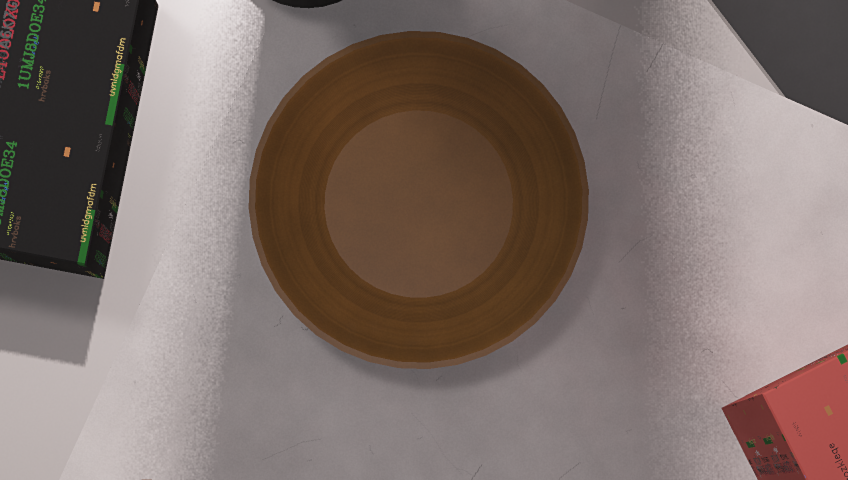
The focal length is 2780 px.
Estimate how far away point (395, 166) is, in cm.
130.8
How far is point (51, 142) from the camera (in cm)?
123.9
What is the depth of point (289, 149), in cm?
129.6
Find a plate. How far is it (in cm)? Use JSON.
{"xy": [418, 200], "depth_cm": 130.7}
